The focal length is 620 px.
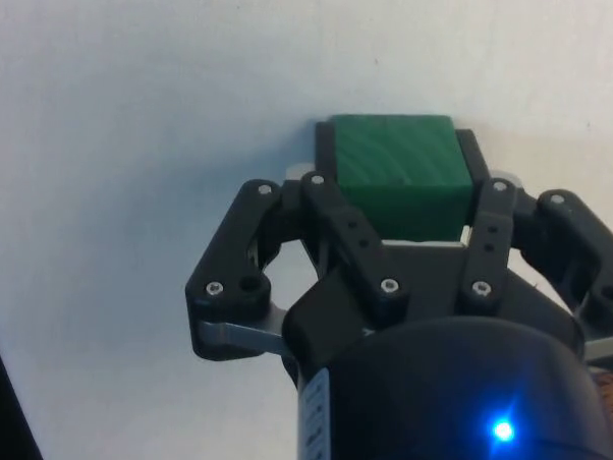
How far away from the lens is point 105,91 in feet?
0.816

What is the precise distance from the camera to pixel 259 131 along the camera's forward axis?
26.1 cm

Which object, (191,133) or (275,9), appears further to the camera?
(191,133)

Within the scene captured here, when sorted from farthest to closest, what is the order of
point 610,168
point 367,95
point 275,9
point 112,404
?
point 112,404 → point 610,168 → point 367,95 → point 275,9

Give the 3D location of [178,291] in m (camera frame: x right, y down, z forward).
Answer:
(-0.067, 0.032, 0.325)

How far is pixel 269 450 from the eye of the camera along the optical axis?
42.9 centimetres

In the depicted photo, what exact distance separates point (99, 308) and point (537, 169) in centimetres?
23.1

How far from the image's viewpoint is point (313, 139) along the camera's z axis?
26.4 centimetres

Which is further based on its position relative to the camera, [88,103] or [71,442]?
[71,442]

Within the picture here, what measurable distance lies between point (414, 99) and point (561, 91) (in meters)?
0.058

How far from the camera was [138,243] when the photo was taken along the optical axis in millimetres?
302

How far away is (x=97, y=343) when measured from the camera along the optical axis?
35.2 centimetres

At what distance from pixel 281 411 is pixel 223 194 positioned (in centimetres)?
17.8

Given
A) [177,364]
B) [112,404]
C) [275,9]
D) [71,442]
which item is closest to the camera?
[275,9]

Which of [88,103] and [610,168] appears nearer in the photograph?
[88,103]

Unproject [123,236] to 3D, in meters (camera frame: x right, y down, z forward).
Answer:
(-0.088, 0.003, 0.299)

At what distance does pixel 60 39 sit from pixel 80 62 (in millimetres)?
11

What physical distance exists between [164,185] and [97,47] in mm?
67

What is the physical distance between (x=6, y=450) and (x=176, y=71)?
12.51 inches

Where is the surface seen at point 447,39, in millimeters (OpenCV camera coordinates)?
(53, -72, 235)

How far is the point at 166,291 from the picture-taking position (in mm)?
325

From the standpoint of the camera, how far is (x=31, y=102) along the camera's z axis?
252mm

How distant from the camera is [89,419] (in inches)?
15.85
